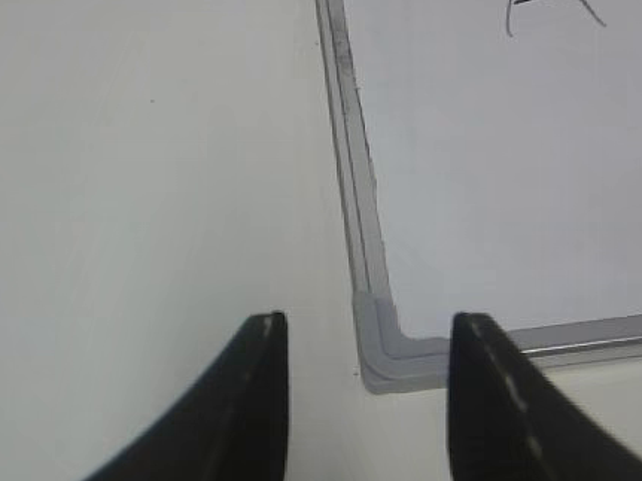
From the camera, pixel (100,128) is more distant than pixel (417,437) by 121 mm.
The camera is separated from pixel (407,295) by 377 mm.
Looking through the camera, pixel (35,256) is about 416 mm away.
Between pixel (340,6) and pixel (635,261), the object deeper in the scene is pixel (340,6).
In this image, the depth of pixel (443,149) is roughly 426 mm.
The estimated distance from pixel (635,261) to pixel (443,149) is 121 mm.
